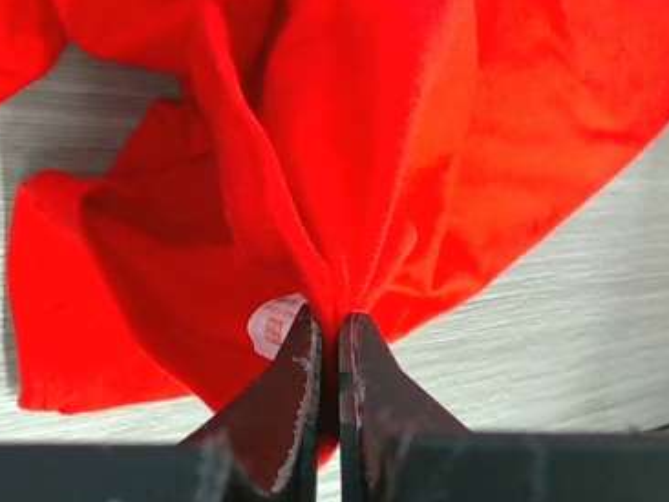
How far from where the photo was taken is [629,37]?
0.43 meters

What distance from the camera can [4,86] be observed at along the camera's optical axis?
25.6 centimetres

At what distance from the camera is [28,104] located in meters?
0.27

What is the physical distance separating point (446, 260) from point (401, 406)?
11.85 inches

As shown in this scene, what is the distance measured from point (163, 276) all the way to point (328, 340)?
5.81 inches

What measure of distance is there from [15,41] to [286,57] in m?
0.10

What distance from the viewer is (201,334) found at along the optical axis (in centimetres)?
24.9

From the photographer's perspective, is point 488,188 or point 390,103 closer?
point 390,103

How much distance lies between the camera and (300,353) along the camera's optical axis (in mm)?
114

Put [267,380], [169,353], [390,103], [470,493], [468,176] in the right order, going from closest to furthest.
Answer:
[470,493] < [267,380] < [390,103] < [169,353] < [468,176]

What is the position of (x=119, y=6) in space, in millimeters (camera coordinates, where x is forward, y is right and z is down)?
(260, -78, -89)

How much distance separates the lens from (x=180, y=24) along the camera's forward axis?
0.26m

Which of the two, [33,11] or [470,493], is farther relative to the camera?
[33,11]

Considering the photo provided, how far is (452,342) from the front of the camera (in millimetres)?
420

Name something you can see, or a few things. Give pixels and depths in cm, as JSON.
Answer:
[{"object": "red cloth", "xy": [370, 99], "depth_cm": 19.4}]

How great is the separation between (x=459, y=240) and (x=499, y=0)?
0.418 ft

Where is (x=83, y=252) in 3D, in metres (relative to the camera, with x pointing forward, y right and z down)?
(0.278, -0.096, 0.001)

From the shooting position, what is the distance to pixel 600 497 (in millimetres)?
33
